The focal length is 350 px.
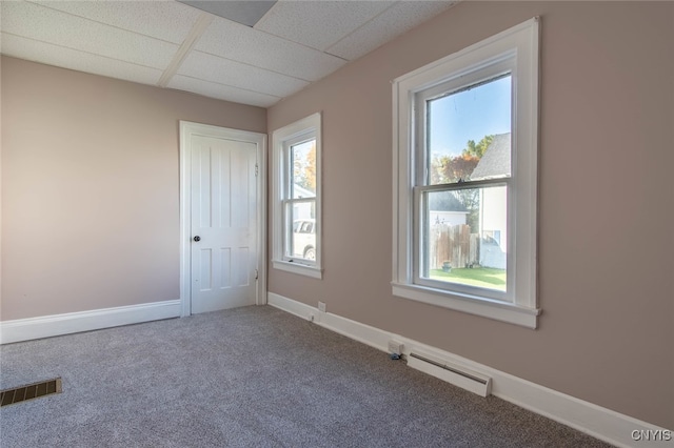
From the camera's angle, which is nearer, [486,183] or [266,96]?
[486,183]

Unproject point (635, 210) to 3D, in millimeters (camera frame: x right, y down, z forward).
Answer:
(1397, -62, 1615)

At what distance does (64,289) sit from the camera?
3.35 m

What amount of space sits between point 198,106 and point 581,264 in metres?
4.01

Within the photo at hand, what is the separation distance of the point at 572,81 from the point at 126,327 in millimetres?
4212

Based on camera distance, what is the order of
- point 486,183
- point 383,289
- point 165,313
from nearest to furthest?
point 486,183 → point 383,289 → point 165,313

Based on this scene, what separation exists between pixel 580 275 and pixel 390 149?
5.21ft

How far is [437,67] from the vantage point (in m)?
2.46

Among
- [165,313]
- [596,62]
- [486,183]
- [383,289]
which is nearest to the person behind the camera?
[596,62]

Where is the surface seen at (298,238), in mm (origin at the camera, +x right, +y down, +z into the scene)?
(-465, 172, 4172)

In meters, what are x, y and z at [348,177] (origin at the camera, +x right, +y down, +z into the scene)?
(0.10, -0.44, 3.26)

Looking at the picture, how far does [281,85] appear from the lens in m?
3.75

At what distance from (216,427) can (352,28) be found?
278 centimetres

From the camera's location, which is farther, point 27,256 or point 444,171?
point 27,256

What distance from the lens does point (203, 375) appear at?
8.00 feet

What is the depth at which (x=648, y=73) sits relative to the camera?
5.16ft

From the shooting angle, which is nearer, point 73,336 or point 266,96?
point 73,336

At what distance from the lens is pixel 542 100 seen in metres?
1.91

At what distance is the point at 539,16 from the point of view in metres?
1.93

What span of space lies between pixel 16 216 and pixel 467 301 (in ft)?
12.8

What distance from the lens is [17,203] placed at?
3131 mm

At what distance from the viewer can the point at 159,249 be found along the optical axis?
3828mm

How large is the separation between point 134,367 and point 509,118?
314cm
